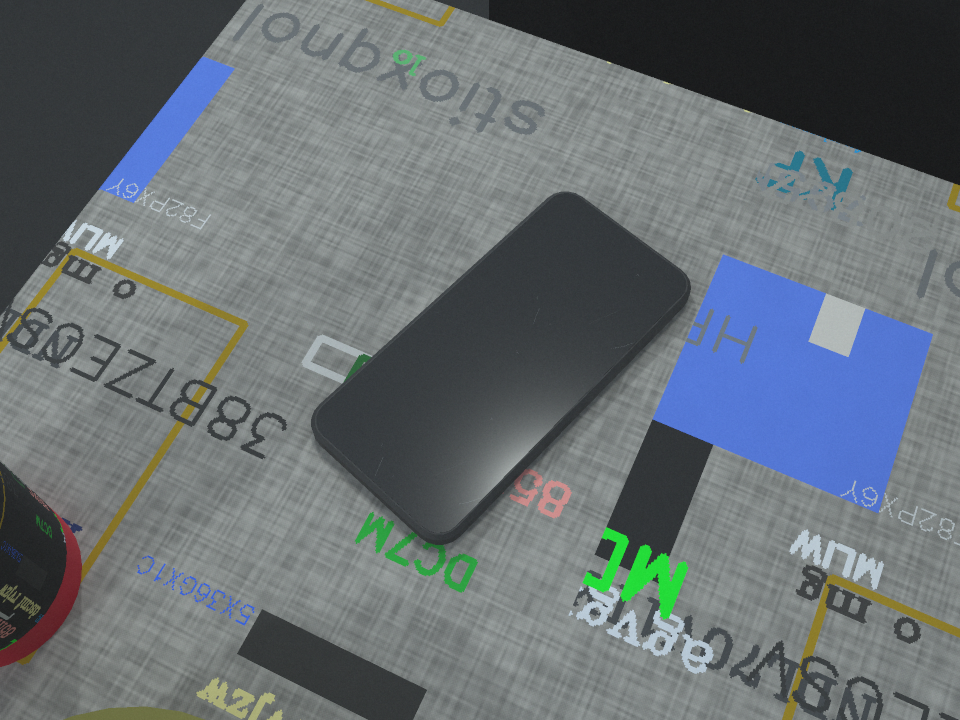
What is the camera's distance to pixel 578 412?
37.1 cm

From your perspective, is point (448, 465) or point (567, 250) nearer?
point (448, 465)

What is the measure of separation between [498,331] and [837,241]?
141 millimetres

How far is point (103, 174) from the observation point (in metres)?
1.49

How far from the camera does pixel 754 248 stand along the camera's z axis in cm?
40.8

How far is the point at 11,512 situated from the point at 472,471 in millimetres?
143

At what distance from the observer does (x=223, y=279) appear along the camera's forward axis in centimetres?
40.0

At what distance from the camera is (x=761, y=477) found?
1.198ft

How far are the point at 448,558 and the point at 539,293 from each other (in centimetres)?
10.4

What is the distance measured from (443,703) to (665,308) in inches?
6.30

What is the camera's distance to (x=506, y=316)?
38.4cm

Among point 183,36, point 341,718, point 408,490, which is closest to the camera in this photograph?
point 341,718

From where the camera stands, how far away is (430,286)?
1.310ft

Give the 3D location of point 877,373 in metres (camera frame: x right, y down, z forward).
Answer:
(0.145, 0.005, 0.384)

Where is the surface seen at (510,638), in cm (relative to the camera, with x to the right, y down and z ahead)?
(1.0, 9.0, 33.9)

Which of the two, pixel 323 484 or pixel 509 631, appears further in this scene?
pixel 323 484

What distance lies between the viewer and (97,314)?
1.288ft

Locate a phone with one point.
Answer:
(499, 365)
